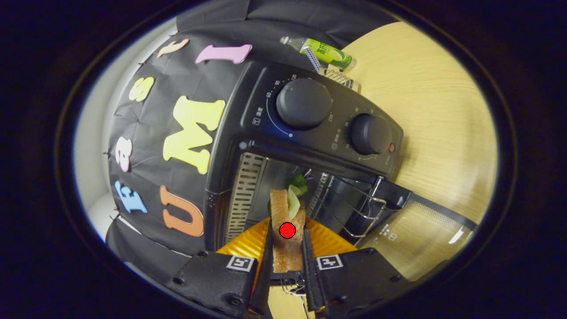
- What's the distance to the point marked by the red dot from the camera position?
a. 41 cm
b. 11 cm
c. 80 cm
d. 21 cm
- b
